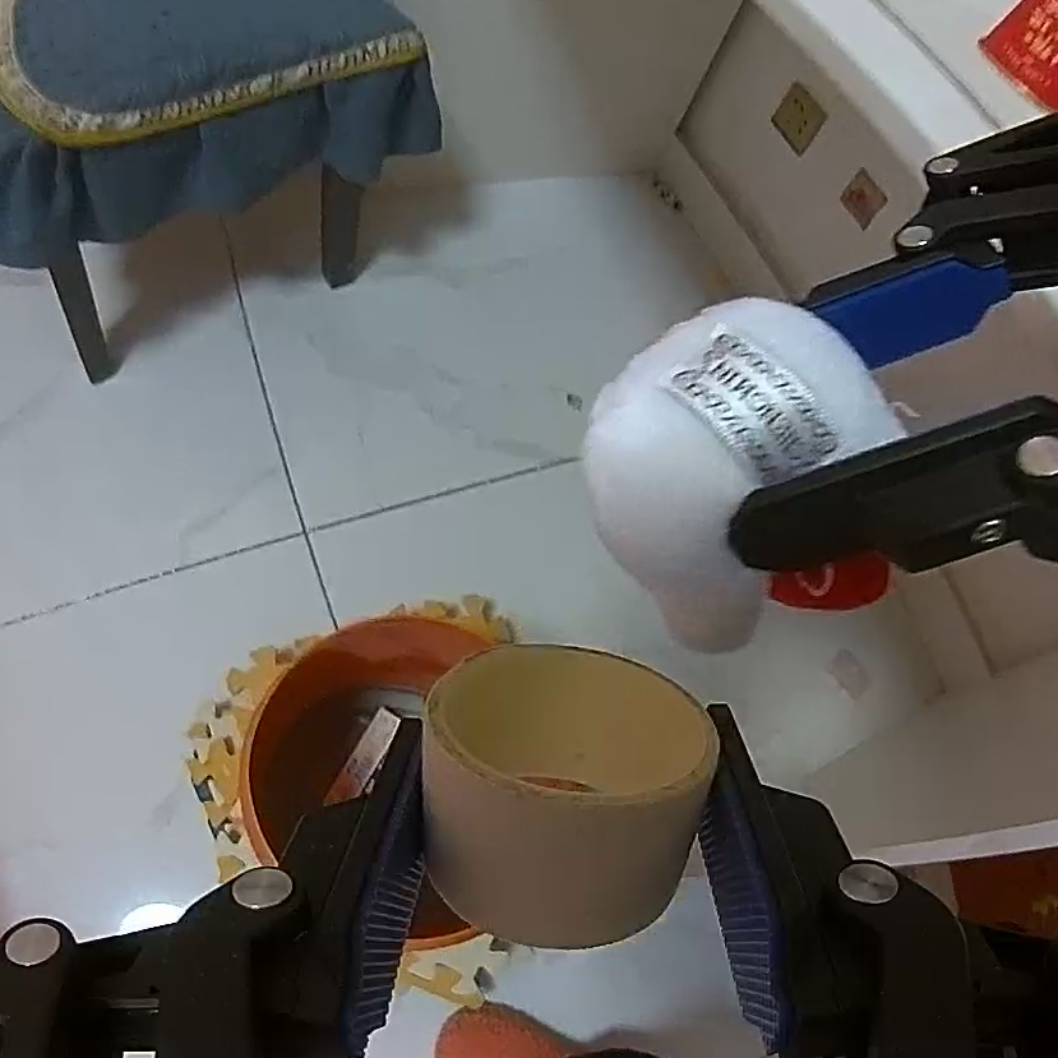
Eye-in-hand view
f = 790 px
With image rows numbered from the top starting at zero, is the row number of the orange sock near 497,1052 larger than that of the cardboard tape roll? yes
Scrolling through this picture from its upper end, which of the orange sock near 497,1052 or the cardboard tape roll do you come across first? the cardboard tape roll
